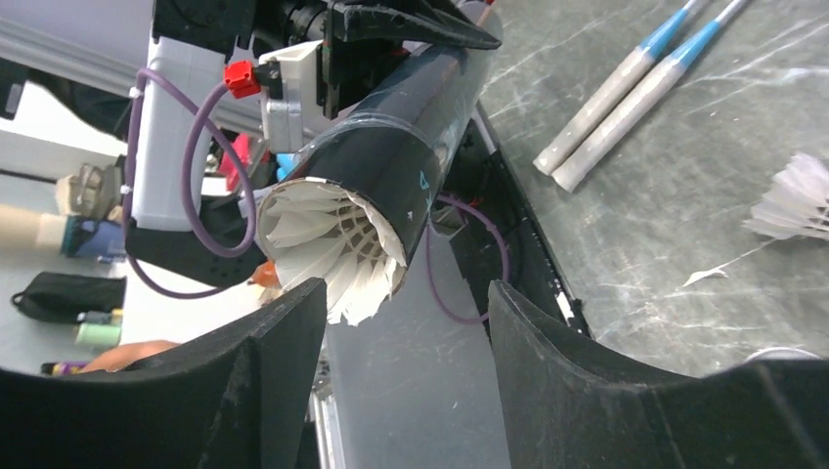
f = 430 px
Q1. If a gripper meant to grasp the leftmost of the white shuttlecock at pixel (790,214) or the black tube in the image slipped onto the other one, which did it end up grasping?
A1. the white shuttlecock

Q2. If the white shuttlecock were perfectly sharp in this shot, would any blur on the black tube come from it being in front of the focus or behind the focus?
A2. in front of the focus

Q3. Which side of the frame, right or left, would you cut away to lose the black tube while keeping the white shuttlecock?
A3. left

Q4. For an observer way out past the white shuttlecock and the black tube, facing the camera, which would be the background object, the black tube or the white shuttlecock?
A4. the black tube

